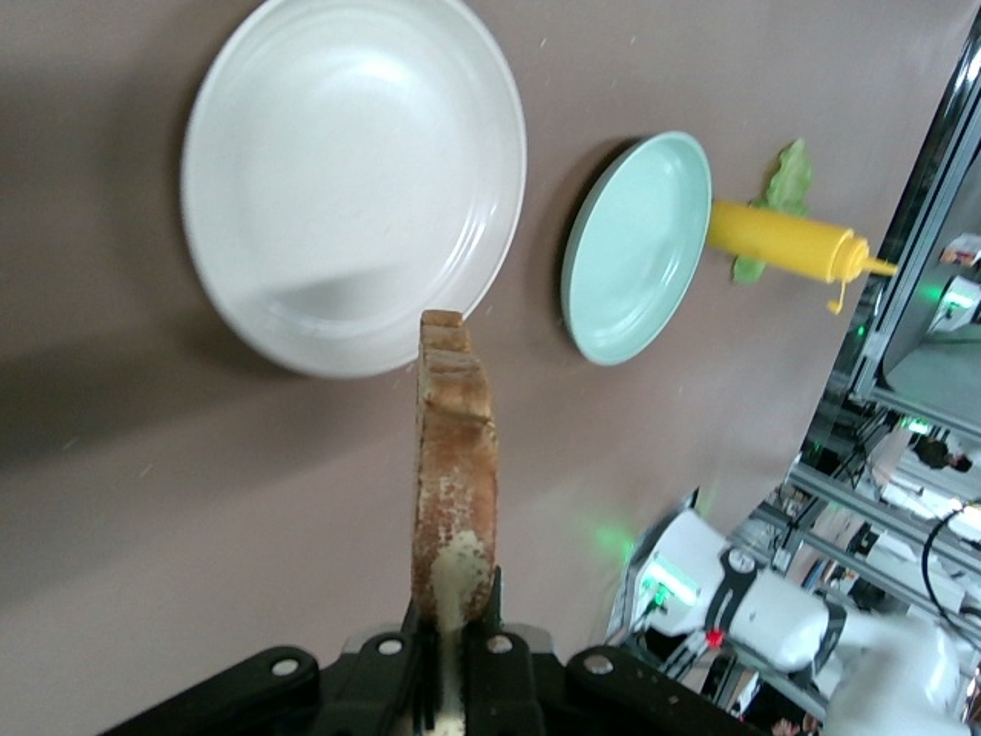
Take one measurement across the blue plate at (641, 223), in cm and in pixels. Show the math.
Actual size ≈ 20.0 cm
Opposite edges: (583, 351), (690, 137)
Size in pixels = √((690 - 583)² + (351 - 137)²) = 239 px
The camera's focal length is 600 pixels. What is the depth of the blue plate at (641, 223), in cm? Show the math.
Distance from the camera = focal length · actual size / size in pixels = 600 · 20.0 / 239 = 50.2 cm
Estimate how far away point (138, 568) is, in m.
0.319
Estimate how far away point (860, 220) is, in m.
1.069
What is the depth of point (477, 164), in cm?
35.8
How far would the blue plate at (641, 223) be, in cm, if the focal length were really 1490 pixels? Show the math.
Distance from the camera = focal length · actual size / size in pixels = 1490 · 20.0 / 239 = 124.7 cm
